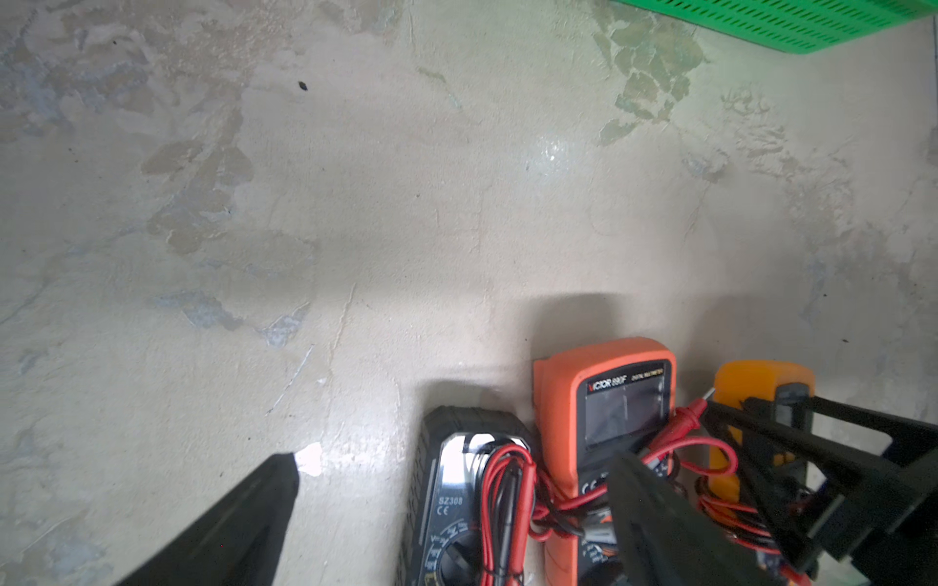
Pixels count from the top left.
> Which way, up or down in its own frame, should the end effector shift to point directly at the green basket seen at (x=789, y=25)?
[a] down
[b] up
b
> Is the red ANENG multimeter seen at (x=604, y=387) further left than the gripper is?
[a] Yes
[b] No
b
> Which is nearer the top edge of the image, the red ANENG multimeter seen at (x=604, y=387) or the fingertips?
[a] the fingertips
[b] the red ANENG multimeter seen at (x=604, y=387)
b
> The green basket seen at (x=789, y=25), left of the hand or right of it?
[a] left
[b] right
b
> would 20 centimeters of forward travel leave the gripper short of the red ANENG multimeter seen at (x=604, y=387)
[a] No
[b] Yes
a
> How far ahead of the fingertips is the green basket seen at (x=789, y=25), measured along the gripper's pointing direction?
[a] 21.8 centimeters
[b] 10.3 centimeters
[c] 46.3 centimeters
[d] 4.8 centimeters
a
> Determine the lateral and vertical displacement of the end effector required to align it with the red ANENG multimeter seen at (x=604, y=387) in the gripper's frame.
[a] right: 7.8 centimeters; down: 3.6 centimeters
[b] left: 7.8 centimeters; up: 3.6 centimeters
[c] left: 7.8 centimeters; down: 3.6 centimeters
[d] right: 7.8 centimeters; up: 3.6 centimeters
a
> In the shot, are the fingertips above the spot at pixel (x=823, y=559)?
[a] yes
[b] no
a
